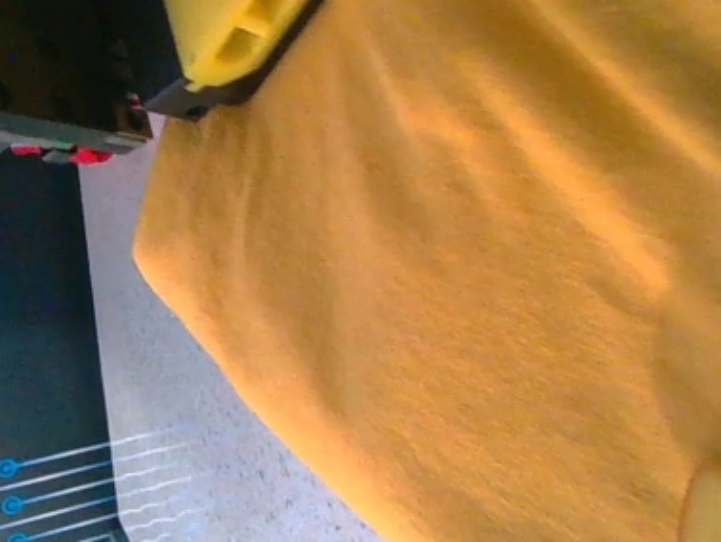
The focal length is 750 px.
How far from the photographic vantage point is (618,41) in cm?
10.5

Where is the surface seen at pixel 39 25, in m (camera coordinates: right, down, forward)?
(-0.073, -0.056, 0.161)

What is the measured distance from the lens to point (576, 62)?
0.370 ft

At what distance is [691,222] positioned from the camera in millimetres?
104

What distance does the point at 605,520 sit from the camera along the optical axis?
0.395 feet

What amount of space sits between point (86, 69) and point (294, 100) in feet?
0.16

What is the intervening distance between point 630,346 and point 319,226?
2.92 inches

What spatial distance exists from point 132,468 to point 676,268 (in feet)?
1.74

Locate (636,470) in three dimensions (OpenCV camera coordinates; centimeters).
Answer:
(4.1, 3.0, 11.7)

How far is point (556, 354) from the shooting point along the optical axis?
124mm

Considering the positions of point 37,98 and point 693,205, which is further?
point 37,98

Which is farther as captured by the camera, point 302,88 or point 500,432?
point 302,88

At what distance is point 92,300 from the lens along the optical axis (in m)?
0.69

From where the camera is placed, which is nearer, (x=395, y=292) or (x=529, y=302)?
(x=529, y=302)

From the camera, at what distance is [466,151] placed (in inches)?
5.19

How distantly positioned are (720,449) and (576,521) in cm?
2.7

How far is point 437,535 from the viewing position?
0.14 metres

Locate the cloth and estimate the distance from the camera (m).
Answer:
(508, 203), 0.126 m
